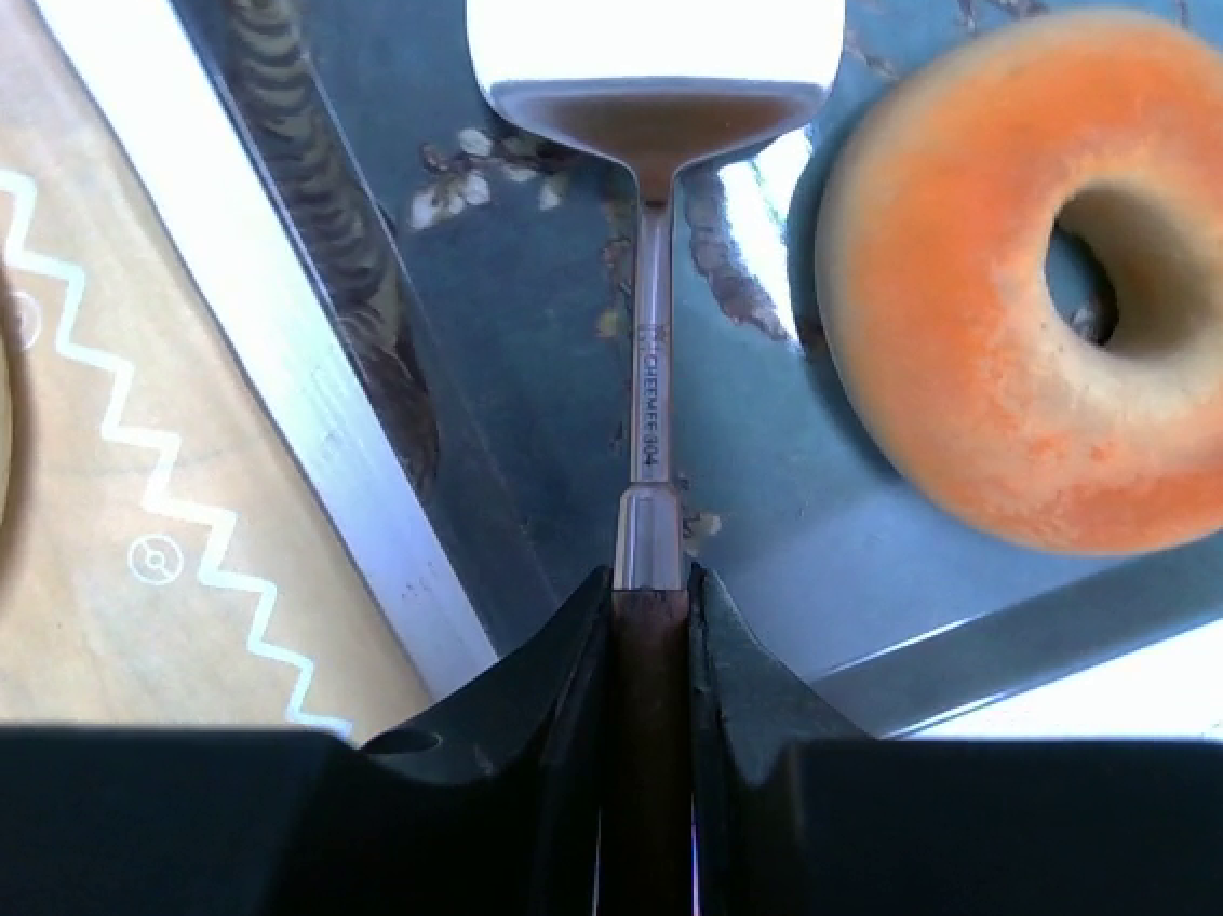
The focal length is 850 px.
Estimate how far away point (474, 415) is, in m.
0.168
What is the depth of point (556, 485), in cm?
17.3
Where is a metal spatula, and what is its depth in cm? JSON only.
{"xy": [660, 70], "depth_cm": 12.9}
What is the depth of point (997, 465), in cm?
14.0
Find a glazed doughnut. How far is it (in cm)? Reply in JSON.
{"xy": [1096, 124], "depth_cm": 12.4}
